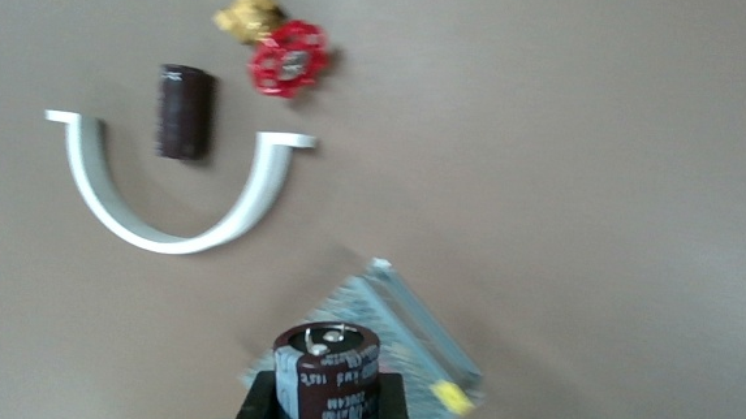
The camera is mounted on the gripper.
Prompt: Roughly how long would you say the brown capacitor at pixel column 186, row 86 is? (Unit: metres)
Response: 0.060 metres

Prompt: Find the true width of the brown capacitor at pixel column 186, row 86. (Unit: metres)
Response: 0.035 metres

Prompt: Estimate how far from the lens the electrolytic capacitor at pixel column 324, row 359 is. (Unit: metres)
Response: 0.131 metres

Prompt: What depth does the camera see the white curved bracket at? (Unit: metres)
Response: 0.365 metres

